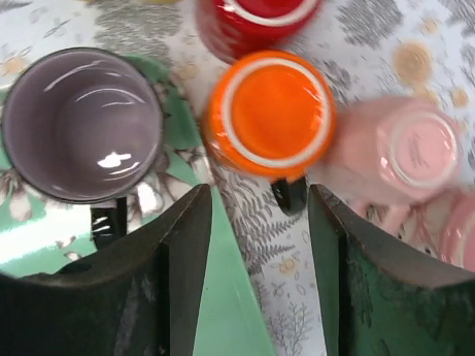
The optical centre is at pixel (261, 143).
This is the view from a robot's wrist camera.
### camera frame is x right, y up, z backward. where is the mug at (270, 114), in centimeters?
[0.6, 1.9, -25.8]

